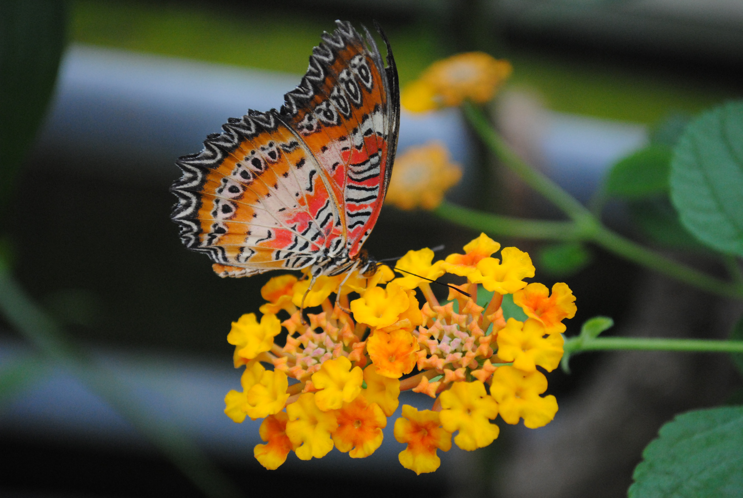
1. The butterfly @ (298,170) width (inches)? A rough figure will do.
2 inches
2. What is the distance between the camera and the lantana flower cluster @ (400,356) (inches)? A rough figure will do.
5 inches
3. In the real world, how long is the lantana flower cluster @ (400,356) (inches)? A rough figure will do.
2 inches
